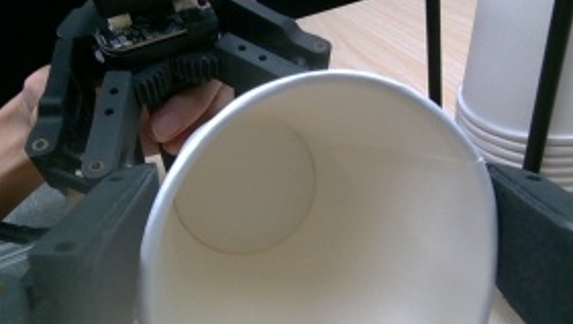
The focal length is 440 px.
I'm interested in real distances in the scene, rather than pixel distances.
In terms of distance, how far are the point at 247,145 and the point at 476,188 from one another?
0.06 m

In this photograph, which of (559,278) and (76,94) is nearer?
(559,278)

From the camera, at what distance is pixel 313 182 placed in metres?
0.13

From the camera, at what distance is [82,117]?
157mm

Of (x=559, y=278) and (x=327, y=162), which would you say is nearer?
(x=559, y=278)

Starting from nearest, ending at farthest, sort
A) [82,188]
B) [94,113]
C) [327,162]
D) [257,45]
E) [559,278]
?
1. [559,278]
2. [327,162]
3. [82,188]
4. [94,113]
5. [257,45]

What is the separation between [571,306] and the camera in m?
0.07

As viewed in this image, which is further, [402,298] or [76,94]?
[76,94]

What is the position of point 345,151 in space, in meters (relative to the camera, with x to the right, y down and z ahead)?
(0.015, -0.003, 0.112)

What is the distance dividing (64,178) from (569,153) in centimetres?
18.9

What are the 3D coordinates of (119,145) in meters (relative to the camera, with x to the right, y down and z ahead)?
(-0.055, -0.005, 0.144)

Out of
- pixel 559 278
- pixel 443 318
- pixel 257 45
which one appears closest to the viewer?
pixel 559 278

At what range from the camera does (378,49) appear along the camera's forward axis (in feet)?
1.33

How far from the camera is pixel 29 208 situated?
126.4 cm

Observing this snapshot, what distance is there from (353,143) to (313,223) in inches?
1.49

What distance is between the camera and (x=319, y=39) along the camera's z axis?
0.18 metres

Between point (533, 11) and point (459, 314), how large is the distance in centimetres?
12.3

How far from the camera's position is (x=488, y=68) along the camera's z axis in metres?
0.18

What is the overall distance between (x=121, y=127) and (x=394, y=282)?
0.332 ft

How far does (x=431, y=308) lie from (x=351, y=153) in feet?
0.13

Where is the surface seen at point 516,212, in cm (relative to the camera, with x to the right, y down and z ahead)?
(4.2, 0.9, 8.1)

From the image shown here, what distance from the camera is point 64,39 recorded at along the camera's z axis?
17.6 centimetres

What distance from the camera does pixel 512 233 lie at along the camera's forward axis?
3.21 inches
